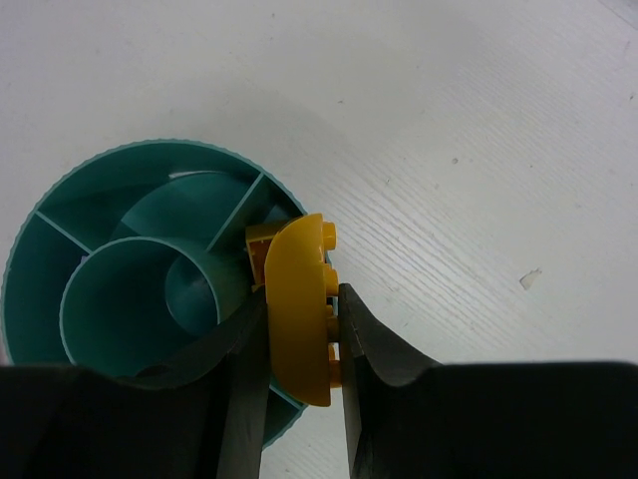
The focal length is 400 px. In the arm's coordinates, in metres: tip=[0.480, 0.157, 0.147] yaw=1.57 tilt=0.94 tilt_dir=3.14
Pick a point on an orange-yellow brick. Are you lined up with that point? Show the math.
Orange-yellow brick: pixel (294, 280)
Spot straight below the gripper: (307, 293)
Gap right in the picture ≈ -0.003 m
Gap up in the picture ≈ 0.005 m
Picture right, in the arm's axes = (cos(yaw), sin(yaw)) = (cos(1.57), sin(1.57)) = (0.001, 1.000)
Picture up, in the arm's axes = (-sin(yaw), cos(yaw)) = (-1.000, 0.001)
Move = gap right × picture right + gap up × picture up = -0.003 × (0.001, 1.000) + 0.005 × (-1.000, 0.001) = (-0.005, -0.003) m
New position = tip + move = (0.480, 0.157) + (-0.005, -0.003) = (0.475, 0.154) m
Distance to move = √((-0.005)² + (-0.003)²) = 0.006 m
Lined up (within 0.02 m)? 0.006 < 0.02, so yes
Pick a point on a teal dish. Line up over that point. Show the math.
Teal dish: pixel (141, 184)
Spot straight below the gripper: (307, 293)
Gap right in the picture ≈ -0.095 m
Gap up in the picture ≈ 0.057 m
Picture right, in the arm's axes = (cos(yaw), sin(yaw)) = (cos(1.57), sin(1.57)) = (0.001, 1.000)
Picture up, in the arm's axes = (-sin(yaw), cos(yaw)) = (-1.000, 0.001)
Move = gap right × picture right + gap up × picture up = -0.095 × (0.001, 1.000) + 0.057 × (-1.000, 0.001) = (-0.057, -0.095) m
New position = tip + move = (0.480, 0.157) + (-0.057, -0.095) = (0.423, 0.062) m
Distance to move = √((-0.057)² + (-0.095)²) = 0.111 m
Lined up to begin with (within 0.02 m)? 0.111 ≥ 0.02, so no
